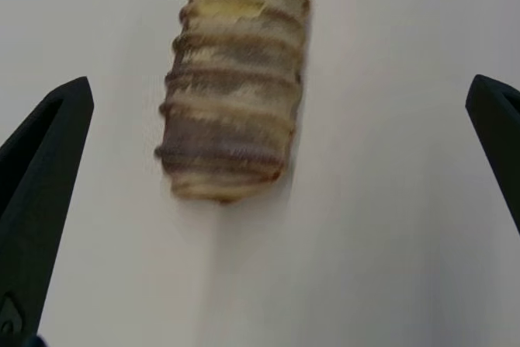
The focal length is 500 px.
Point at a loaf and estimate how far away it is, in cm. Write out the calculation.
Pixel: (235, 60)
Edges: (172, 52), (303, 73)
Apparent size = √((303 - 172)² + (73 - 52)²) = 133 px
True size ≈ 6.6 cm
Depth = focal length · true size / apparent size = 500 · 6.6 / 133 = 24.8 cm
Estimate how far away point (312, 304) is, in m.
0.250
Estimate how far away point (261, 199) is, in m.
0.266
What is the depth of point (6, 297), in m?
0.074
